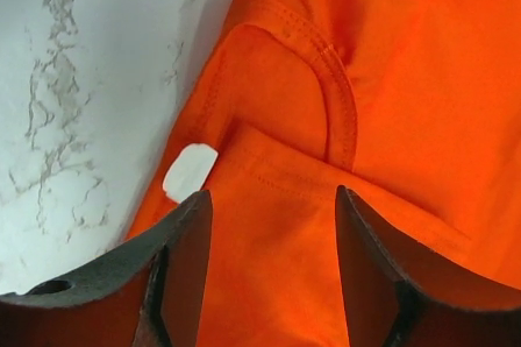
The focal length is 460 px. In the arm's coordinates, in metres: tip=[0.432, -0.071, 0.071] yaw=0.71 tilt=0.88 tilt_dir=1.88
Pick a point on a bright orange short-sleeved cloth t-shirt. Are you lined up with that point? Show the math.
Bright orange short-sleeved cloth t-shirt: at (428, 50)
Spot straight below the gripper: (219, 177)
Offset right in the picture ≈ 0.114 m
Offset up in the picture ≈ 0.059 m
Picture right, in the arm's axes = (cos(yaw), sin(yaw)) = (cos(0.71), sin(0.71)) = (0.758, 0.652)
Picture up, in the arm's axes = (-sin(yaw), cos(yaw)) = (-0.652, 0.758)
Move = offset right × picture right + offset up × picture up = 0.114 × (0.758, 0.652) + 0.059 × (-0.652, 0.758) = (0.048, 0.119) m
Target = tip + move = (0.432, -0.071) + (0.048, 0.119) = (0.480, 0.048) m
Distance to move = √(0.048² + 0.119²) = 0.128 m
Lined up (within 0.02 m)? 0.128 ≥ 0.02, so no
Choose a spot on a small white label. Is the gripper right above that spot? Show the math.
Small white label: at (188, 172)
Spot straight below the gripper: (219, 177)
Offset right in the picture ≈ -0.012 m
Offset up in the picture ≈ 0.003 m
Picture right, in the arm's axes = (cos(yaw), sin(yaw)) = (cos(0.71), sin(0.71)) = (0.758, 0.652)
Picture up, in the arm's axes = (-sin(yaw), cos(yaw)) = (-0.652, 0.758)
Move = offset right × picture right + offset up × picture up = -0.012 × (0.758, 0.652) + 0.003 × (-0.652, 0.758) = (-0.011, -0.006) m
Target = tip + move = (0.432, -0.071) + (-0.011, -0.006) = (0.421, -0.077) m
Distance to move = √((-0.011)² + (-0.006)²) = 0.013 m
Lined up (within 0.02 m)? 0.013 < 0.02, so yes
